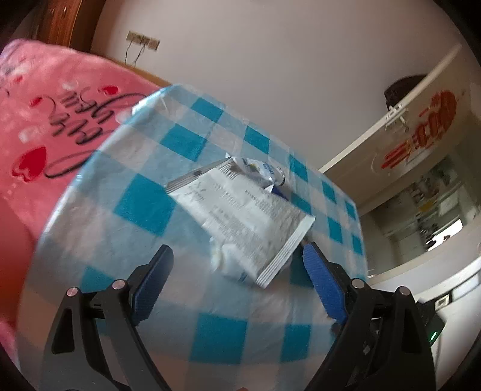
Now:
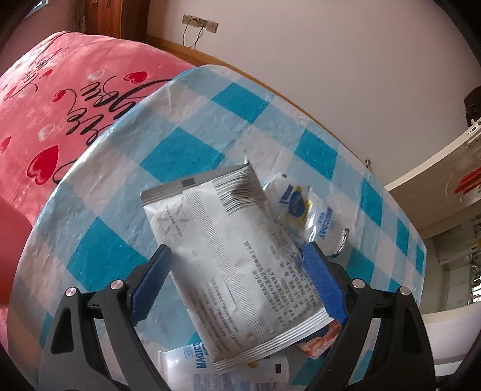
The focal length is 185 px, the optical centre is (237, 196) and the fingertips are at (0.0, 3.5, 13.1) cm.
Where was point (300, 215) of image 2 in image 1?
[255, 170]
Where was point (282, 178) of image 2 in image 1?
[240, 153]
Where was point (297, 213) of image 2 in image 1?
[253, 170]
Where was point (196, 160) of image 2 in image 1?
[192, 141]
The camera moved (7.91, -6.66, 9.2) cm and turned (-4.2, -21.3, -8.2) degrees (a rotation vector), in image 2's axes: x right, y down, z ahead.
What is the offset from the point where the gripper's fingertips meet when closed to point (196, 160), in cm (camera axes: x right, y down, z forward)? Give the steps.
In image 1: (192, 141)
Lens distortion: small
With the camera's turn undone = (192, 141) rotated by (4.2, 21.3, 8.2) degrees = (271, 126)
Parallax in x = 271 - 196 = 75 px
Pixels from centre = 271 - 237 = 34 px
Depth = (focal length * move right - pixels from centre * move ahead) / parallax = (185 * 7.91 - 34 * 9.2) / 75 = (1463.35 - 312.8) / 75 = 1150.55 / 75 = 15.3 cm
Right of the camera: about -3.6 cm
Down from the camera: about -3.1 cm
Offset = (right, down, depth) - fingertips = (-3.6, -3.1, 15.3) - (0.0, 3.5, 13.1) = (-3.6, -6.6, 2.2) cm
Between the fingers? no
